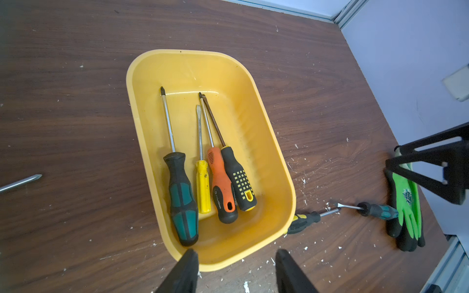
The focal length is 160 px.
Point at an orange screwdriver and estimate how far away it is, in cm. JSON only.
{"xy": [222, 186], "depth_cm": 21.7}
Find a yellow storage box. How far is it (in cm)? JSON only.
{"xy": [189, 72], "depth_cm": 25.1}
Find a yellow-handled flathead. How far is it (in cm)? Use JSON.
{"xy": [202, 165], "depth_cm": 23.0}
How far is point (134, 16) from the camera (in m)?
0.285
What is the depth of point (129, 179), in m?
0.210
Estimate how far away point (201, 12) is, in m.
0.351
